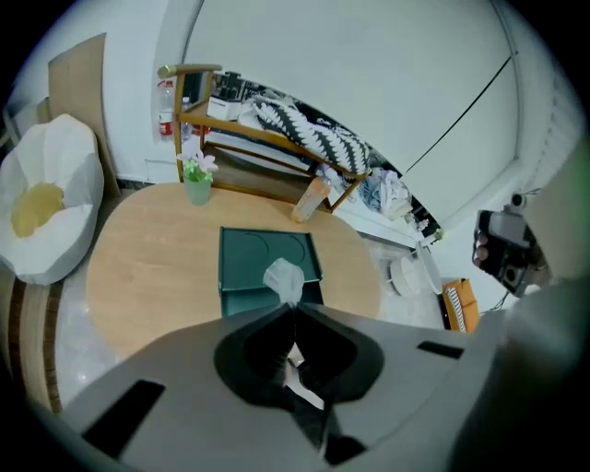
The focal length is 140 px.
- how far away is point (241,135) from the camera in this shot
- approx. 31.2 in
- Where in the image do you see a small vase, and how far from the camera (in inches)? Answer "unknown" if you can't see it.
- (198,185), 12.5 in
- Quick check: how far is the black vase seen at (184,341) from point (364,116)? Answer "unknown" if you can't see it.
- unknown
